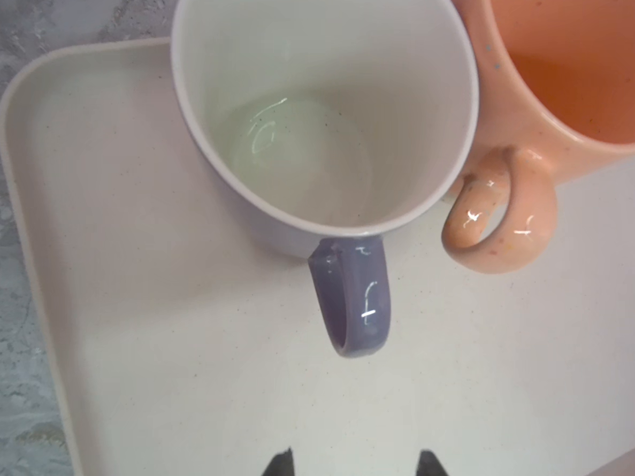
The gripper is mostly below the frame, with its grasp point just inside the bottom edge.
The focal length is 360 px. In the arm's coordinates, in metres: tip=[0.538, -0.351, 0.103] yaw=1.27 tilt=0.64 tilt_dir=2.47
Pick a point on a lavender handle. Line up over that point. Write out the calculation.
Lavender handle: at (354, 301)
Spot straight below the gripper: (307, 402)
Offset right in the image: about 0.003 m
Offset up in the image: about 0.042 m
Image right, in the arm's axes = (cos(yaw), sin(yaw)) = (cos(1.27), sin(1.27)) = (0.296, 0.955)
Image up, in the arm's axes = (-sin(yaw), cos(yaw)) = (-0.955, 0.296)
Move = offset right * image right + offset up * image up = 0.003 * (0.296, 0.955) + 0.042 * (-0.955, 0.296) = (-0.039, 0.015) m
New position = tip + move = (0.538, -0.351) + (-0.039, 0.015) = (0.499, -0.336) m
Length of the move = sqrt((-0.039)^2 + 0.015^2) = 0.042 m
Lined up to begin with (within 0.02 m)? 0.042 >= 0.02, so no
